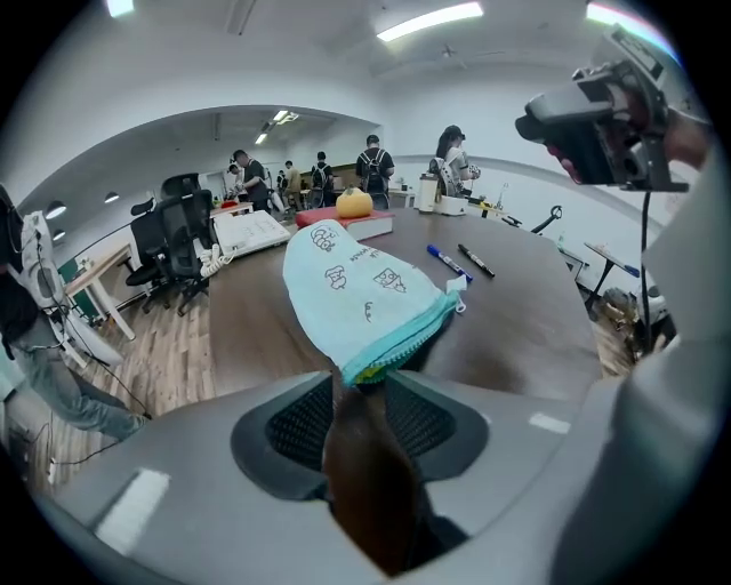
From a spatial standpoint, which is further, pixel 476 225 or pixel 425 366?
pixel 476 225

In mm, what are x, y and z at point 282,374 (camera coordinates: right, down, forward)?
(-63, 69, 123)

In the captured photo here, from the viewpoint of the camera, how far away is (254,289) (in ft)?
0.74

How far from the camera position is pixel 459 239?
430 millimetres

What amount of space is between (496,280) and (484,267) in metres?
0.03

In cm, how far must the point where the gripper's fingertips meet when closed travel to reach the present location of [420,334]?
4.4

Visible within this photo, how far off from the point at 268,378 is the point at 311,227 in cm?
16.1

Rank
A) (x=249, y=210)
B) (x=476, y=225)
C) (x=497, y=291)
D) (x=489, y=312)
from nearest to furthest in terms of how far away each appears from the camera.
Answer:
(x=489, y=312) → (x=497, y=291) → (x=476, y=225) → (x=249, y=210)

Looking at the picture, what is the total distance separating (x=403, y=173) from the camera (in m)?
3.05

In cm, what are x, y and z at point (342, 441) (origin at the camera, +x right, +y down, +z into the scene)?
(-1.1, 9.5, 8.5)

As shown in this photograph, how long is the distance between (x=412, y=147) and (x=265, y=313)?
375.7 centimetres

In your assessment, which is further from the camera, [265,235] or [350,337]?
[265,235]

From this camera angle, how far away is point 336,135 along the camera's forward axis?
3542 millimetres

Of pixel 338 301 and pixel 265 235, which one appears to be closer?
pixel 338 301

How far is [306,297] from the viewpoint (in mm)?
155

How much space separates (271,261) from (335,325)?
0.25 m

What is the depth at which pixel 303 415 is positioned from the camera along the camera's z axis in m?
0.08

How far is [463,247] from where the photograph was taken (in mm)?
346

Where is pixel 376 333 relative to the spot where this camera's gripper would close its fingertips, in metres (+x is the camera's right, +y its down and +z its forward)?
(0.003, -0.021, 0.011)

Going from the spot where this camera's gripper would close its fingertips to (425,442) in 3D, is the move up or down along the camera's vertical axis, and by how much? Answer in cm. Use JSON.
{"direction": "down", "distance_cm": 3.2}

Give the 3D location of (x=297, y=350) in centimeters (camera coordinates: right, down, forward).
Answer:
(-5.7, 5.5, 14.4)

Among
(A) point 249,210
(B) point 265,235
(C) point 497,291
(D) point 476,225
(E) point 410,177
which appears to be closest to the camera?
(C) point 497,291

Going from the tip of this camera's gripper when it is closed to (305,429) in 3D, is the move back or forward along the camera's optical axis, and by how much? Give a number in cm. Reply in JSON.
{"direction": "back", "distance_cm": 2.5}

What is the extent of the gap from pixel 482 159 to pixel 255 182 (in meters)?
3.61

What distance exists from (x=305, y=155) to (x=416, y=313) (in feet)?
21.44

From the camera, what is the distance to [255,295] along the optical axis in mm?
215

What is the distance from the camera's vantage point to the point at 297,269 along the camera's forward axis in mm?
171
